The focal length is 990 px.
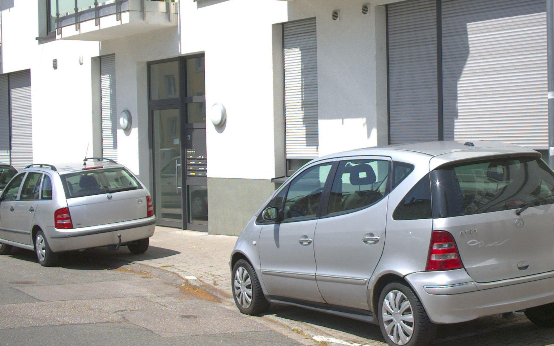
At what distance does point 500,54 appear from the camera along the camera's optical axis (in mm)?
11782

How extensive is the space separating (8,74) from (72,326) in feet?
54.1

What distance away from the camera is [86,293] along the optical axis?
11.3 m

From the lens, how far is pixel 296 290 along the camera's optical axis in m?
8.94

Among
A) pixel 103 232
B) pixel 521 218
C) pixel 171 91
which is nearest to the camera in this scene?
pixel 521 218

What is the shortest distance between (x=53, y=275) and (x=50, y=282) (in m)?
0.57

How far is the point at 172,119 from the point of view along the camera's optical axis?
63.1ft

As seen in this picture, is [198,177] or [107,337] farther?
[198,177]

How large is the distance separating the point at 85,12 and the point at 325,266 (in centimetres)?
1136

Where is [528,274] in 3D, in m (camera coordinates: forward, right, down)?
(7.35, 1.88, 0.77)

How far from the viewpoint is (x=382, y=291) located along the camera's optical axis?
769 cm

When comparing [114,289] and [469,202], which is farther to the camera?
[114,289]

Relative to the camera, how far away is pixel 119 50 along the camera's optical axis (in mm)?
19474

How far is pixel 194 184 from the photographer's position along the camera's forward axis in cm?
1770

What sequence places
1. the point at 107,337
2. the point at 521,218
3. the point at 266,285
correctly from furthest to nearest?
the point at 266,285 > the point at 107,337 > the point at 521,218

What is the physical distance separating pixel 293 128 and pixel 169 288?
421 centimetres

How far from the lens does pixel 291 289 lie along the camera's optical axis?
29.7 ft

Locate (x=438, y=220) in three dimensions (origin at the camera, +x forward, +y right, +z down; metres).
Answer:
(7.15, 1.18, 0.37)

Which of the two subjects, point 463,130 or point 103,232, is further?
point 103,232

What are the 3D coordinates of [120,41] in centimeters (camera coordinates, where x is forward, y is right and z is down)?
(1938, -304, -249)

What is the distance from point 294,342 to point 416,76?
5550 millimetres

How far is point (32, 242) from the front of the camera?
1470cm

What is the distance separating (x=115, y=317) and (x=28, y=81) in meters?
15.4
